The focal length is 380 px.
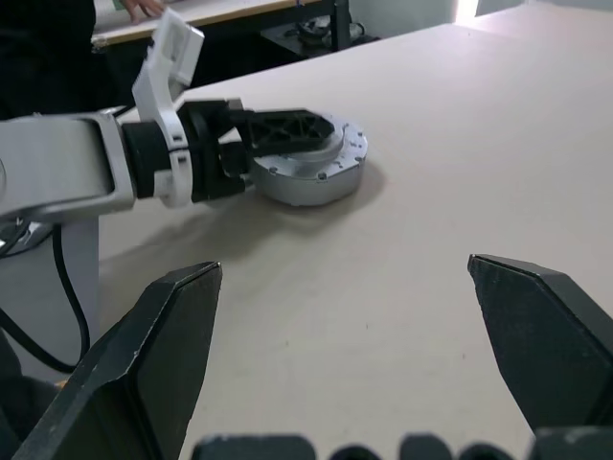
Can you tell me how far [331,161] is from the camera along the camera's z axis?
0.29 m

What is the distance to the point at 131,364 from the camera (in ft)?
0.19

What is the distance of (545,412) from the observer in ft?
0.23

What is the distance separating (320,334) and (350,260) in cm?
6.3

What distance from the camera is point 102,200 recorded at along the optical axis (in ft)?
0.67

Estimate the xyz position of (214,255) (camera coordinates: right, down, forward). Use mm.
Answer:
(-63, 19, 271)

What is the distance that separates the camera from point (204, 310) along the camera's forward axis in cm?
8.8

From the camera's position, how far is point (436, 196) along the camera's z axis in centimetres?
29.8

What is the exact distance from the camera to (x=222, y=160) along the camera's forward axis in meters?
0.24

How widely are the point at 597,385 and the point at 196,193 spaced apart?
0.718ft

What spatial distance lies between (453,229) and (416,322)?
9.0cm

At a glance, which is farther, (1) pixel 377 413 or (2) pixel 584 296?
(1) pixel 377 413

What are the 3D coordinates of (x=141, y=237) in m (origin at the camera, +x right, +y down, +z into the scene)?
(-0.127, 0.007, 0.299)

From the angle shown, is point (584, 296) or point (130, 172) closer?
point (584, 296)

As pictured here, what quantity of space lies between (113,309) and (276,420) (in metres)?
0.14

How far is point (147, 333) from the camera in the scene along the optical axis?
6.3 centimetres

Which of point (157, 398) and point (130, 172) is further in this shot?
point (130, 172)

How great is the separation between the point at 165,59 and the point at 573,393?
25.1 cm

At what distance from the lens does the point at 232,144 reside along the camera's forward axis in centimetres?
25.4

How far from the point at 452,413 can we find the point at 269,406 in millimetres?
81

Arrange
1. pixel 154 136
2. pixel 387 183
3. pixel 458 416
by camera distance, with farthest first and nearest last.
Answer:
pixel 387 183
pixel 154 136
pixel 458 416

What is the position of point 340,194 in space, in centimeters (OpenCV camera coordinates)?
(3.1, -2.7, 29.7)

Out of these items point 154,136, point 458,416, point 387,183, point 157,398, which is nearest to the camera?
point 157,398
